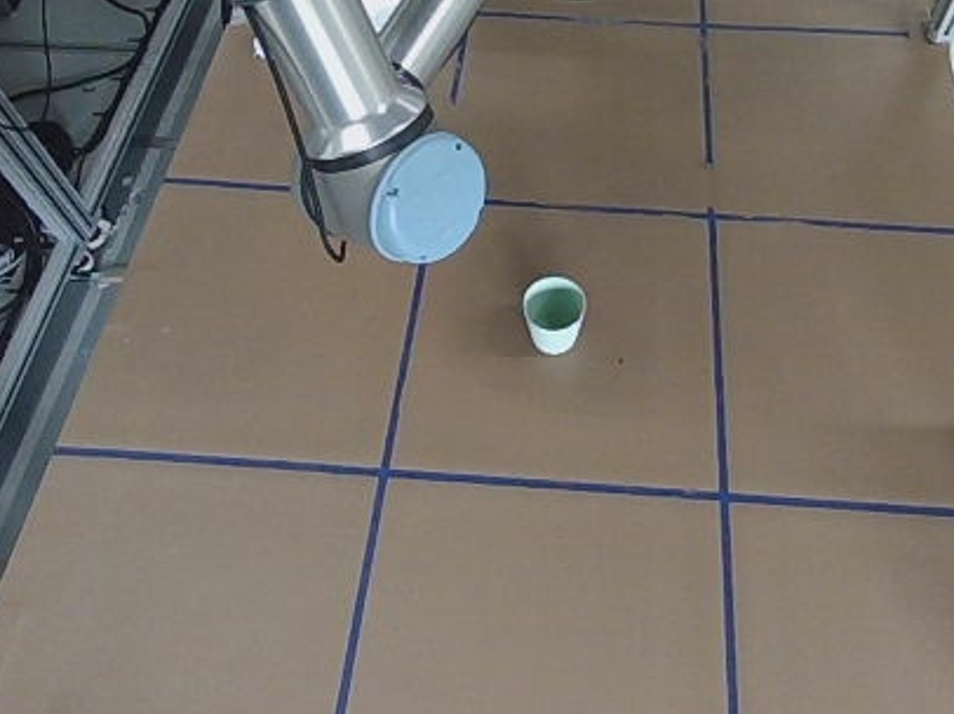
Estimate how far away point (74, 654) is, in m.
0.914
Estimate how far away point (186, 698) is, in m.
0.889
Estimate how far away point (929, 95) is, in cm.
137.8
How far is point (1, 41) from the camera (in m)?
2.460
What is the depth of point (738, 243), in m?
1.215
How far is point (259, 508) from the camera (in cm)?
100.1
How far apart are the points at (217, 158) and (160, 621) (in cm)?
64.5
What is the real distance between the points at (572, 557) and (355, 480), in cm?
26.7
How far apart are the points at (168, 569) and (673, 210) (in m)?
0.778
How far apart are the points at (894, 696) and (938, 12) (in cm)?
101.2
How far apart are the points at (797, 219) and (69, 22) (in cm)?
225.0
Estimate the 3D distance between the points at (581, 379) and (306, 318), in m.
0.370
